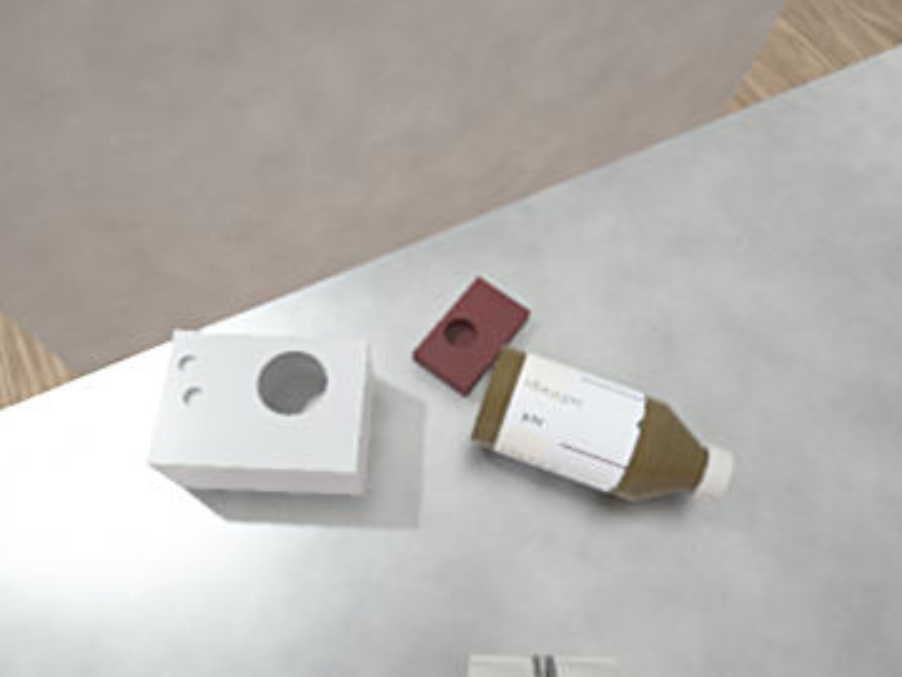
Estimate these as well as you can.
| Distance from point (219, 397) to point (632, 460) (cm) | 22 |
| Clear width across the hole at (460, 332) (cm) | 2 |
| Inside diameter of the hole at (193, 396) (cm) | 1 |
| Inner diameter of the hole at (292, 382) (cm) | 4 |
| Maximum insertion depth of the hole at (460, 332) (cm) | 1 |
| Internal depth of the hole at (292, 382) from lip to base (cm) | 3 |
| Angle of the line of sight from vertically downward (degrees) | 26 |
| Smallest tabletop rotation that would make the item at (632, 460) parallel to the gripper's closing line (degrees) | 19 |
